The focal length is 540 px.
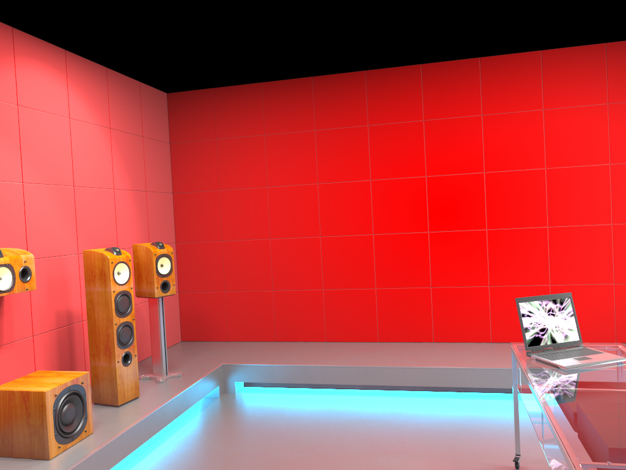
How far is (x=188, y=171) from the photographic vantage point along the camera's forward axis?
5.40 metres

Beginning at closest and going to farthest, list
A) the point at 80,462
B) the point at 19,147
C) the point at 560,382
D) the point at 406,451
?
1. the point at 560,382
2. the point at 80,462
3. the point at 406,451
4. the point at 19,147

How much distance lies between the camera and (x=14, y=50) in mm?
3494

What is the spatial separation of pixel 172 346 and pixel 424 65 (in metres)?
3.55

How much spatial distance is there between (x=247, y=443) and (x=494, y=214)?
9.22ft

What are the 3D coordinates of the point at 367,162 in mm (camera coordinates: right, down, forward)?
(502, -665, 4978)

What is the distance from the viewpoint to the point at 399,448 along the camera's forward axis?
3.31 meters

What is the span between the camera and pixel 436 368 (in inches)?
162

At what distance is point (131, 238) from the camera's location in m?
4.70

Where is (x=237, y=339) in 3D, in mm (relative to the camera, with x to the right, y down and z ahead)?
(-745, 1035, 5350)

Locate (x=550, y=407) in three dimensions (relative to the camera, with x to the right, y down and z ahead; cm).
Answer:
(87, 63, 198)

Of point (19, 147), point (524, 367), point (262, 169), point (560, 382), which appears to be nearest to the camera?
point (560, 382)

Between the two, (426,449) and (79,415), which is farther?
(426,449)

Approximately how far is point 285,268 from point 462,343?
1.76 meters

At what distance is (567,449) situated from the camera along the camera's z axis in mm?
1636

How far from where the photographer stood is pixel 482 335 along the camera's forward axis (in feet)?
15.8

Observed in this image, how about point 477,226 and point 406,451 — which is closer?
point 406,451

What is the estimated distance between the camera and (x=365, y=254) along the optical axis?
5016mm

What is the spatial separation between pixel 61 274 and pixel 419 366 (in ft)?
8.90

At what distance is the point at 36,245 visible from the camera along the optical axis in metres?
3.60

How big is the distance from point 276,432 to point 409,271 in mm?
1975

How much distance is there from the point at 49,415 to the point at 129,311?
0.98 metres

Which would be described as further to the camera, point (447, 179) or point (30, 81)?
point (447, 179)
